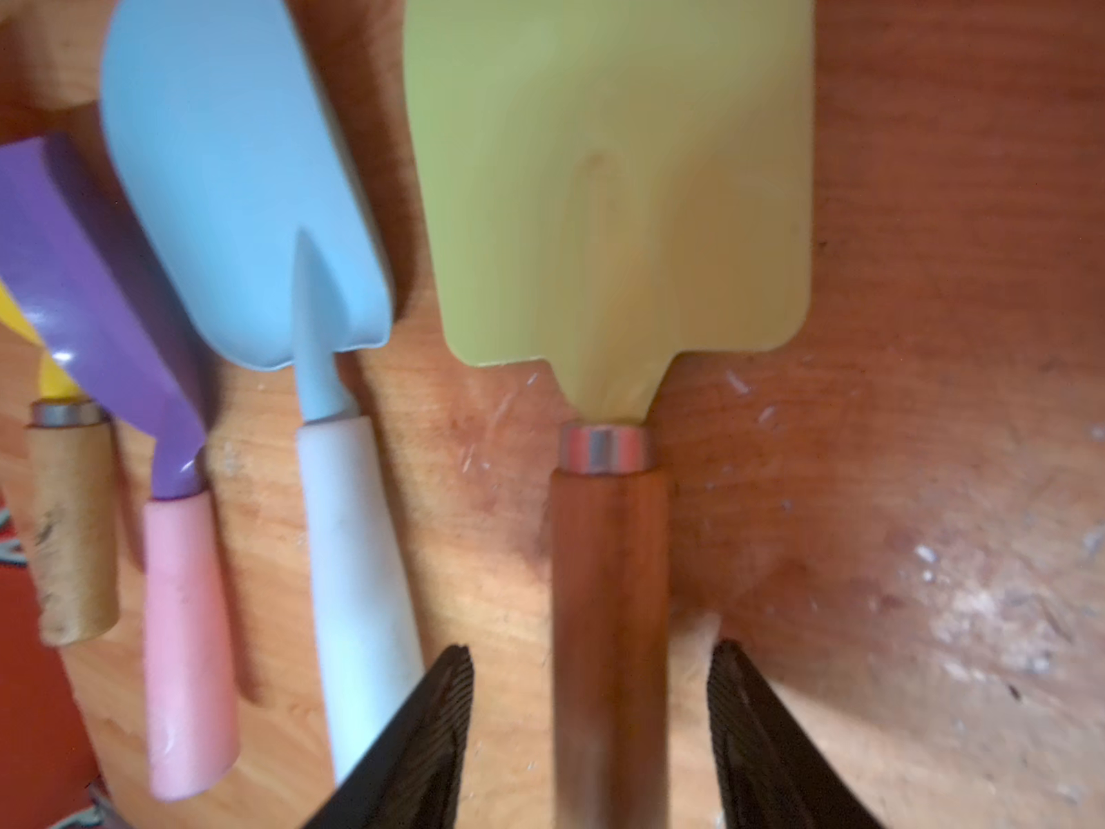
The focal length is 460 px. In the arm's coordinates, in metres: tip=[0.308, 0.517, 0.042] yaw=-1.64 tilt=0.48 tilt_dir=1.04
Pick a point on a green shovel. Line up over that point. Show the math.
Green shovel: at (612, 201)
Spot straight below the gripper: (595, 669)
Offset right in the picture ≈ -0.003 m
Offset up in the picture ≈ 0.085 m
Picture right, in the arm's axes = (cos(yaw), sin(yaw)) = (cos(-1.64), sin(-1.64)) = (-0.069, -0.998)
Picture up, in the arm's axes = (-sin(yaw), cos(yaw)) = (0.998, -0.069)
Move = offset right · picture right + offset up · picture up = -0.003 · (-0.069, -0.998) + 0.085 · (0.998, -0.069) = (0.085, -0.003) m
New position = tip + move = (0.308, 0.517) + (0.085, -0.003) = (0.393, 0.514) m
Distance to move = √(0.085² + (-0.003)²) = 0.085 m
Lined up before moving (within 0.02 m)? 0.085 ≥ 0.02, so no
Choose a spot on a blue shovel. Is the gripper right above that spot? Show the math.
Blue shovel: at (231, 179)
Spot straight below the gripper: (595, 669)
Offset right in the picture ≈ -0.093 m
Offset up in the picture ≈ 0.092 m
Picture right, in the arm's axes = (cos(yaw), sin(yaw)) = (cos(-1.64), sin(-1.64)) = (-0.069, -0.998)
Picture up, in the arm's axes = (-sin(yaw), cos(yaw)) = (0.998, -0.069)
Move = offset right · picture right + offset up · picture up = -0.093 · (-0.069, -0.998) + 0.092 · (0.998, -0.069) = (0.098, 0.086) m
New position = tip + move = (0.308, 0.517) + (0.098, 0.086) = (0.406, 0.603) m
Distance to move = √(0.098² + 0.086²) = 0.130 m
Lined up (within 0.02 m)? 0.130 ≥ 0.02, so no
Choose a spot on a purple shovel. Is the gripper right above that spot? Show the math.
Purple shovel: at (74, 273)
Spot straight below the gripper: (595, 669)
Offset right in the picture ≈ -0.155 m
Offset up in the picture ≈ 0.071 m
Picture right, in the arm's axes = (cos(yaw), sin(yaw)) = (cos(-1.64), sin(-1.64)) = (-0.069, -0.998)
Picture up, in the arm's axes = (-sin(yaw), cos(yaw)) = (0.998, -0.069)
Move = offset right · picture right + offset up · picture up = -0.155 · (-0.069, -0.998) + 0.071 · (0.998, -0.069) = (0.082, 0.150) m
New position = tip + move = (0.308, 0.517) + (0.082, 0.150) = (0.390, 0.667) m
Distance to move = √(0.082² + 0.150²) = 0.171 m
Lined up (within 0.02 m)? 0.171 ≥ 0.02, so no
